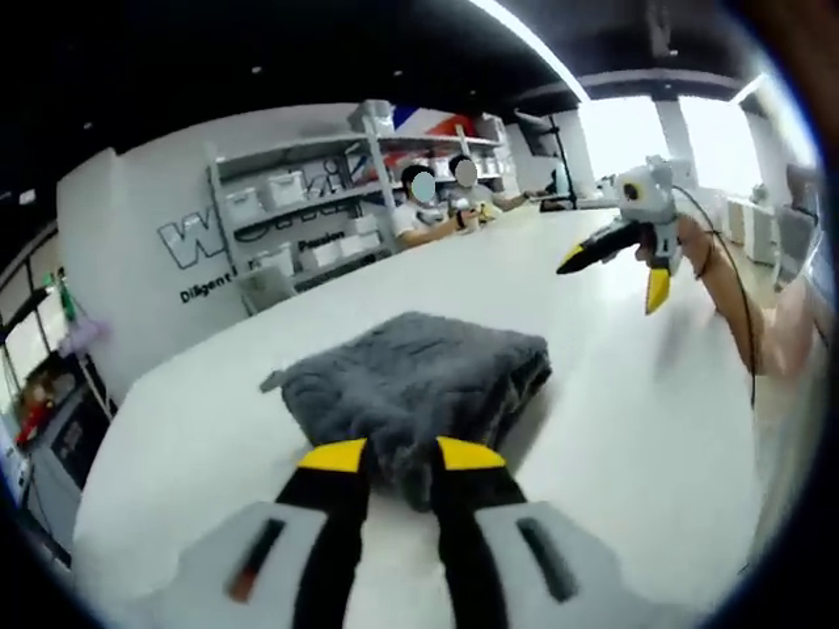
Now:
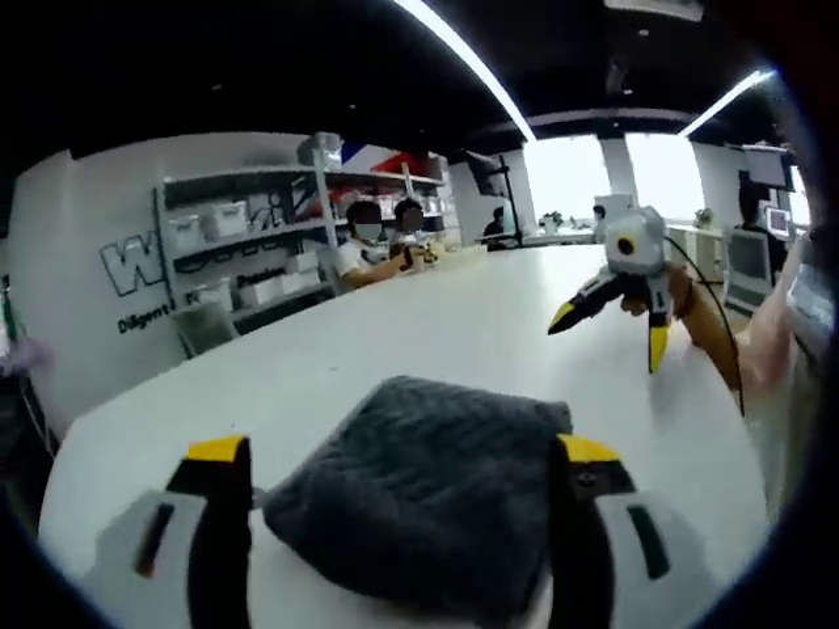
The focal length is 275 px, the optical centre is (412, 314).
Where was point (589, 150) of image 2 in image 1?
[644, 111]
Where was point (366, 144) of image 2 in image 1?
[419, 108]
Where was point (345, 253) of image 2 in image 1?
[400, 215]
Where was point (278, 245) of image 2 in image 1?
[337, 210]
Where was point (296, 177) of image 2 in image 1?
[350, 145]
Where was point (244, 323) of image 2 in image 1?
[304, 284]
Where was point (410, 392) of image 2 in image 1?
[411, 322]
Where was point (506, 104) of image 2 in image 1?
[554, 64]
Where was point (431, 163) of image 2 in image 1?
[487, 124]
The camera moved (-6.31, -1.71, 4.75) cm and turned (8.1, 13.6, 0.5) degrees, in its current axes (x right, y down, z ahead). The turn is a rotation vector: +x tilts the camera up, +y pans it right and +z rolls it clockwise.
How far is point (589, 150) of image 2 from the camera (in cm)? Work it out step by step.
In image 1: (644, 111)
Lens distortion: too large to triangulate
Estimated depth ~ 390.3 cm
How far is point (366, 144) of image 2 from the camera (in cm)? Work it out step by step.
In image 1: (419, 108)
Lens distortion: too large to triangulate
Estimated depth ~ 383.5 cm
